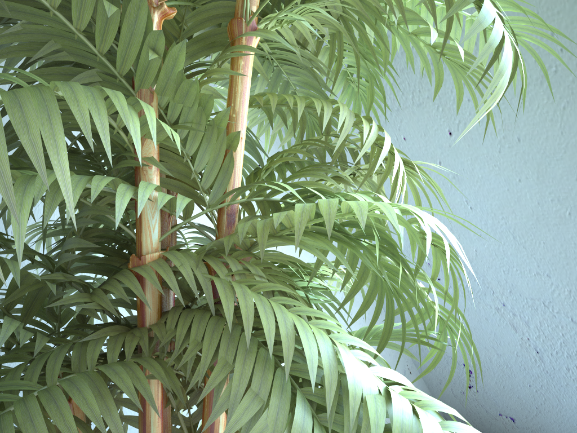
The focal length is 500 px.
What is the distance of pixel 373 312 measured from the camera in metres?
2.20

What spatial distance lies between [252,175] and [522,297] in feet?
4.14

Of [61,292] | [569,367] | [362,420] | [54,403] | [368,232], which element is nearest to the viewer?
[54,403]

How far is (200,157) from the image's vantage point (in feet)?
1.74

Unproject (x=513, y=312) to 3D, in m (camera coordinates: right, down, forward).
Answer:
(0.75, 0.32, 1.66)

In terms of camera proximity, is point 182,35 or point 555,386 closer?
point 182,35

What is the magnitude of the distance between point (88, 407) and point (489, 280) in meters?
1.53

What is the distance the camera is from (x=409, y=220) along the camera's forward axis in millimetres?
555

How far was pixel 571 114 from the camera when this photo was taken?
1.13m

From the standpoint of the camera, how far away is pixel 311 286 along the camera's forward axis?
0.69 meters

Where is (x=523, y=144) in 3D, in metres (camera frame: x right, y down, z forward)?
(0.59, -0.18, 1.26)

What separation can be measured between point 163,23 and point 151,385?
40 centimetres

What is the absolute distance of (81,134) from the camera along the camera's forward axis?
630 mm

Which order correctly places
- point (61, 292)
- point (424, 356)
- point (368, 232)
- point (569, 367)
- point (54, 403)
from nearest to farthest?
point (54, 403) < point (61, 292) < point (368, 232) < point (569, 367) < point (424, 356)

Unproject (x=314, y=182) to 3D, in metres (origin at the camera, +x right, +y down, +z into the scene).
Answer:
(0.03, -0.04, 0.64)

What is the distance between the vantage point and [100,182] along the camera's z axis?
16.1 inches

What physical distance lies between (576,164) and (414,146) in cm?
45

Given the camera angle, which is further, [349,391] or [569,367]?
[569,367]

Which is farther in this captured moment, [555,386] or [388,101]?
[555,386]

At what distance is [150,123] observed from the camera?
1.30 ft

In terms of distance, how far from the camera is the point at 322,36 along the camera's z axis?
72 cm

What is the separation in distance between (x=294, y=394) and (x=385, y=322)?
0.77ft

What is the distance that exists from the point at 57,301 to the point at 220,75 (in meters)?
0.34
